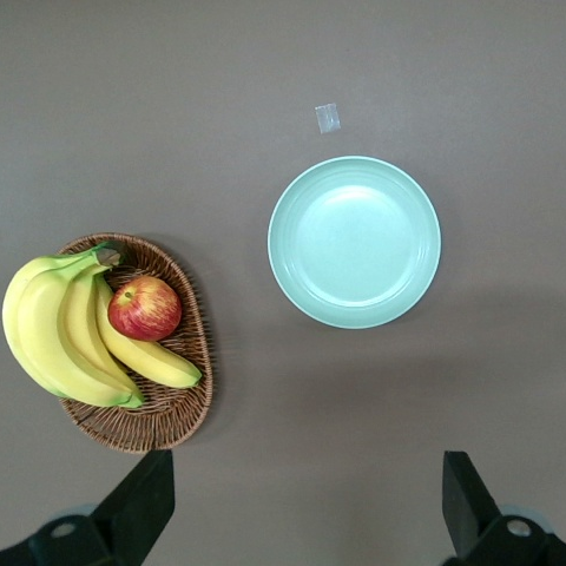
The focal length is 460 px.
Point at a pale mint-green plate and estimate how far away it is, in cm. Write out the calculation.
Position in the image: (354, 226)
Opposite edges: (268, 242), (440, 242)
Apparent size = 440 - 268 = 172 px
True size: about 19.7 cm
Distance = focal length * true size / apparent size = 460 * 19.7 / 172 = 52.7 cm
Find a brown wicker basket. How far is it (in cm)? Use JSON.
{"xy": [171, 413], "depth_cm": 58.7}
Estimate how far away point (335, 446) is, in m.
0.593
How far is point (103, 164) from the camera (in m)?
0.552
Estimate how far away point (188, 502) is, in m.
0.622
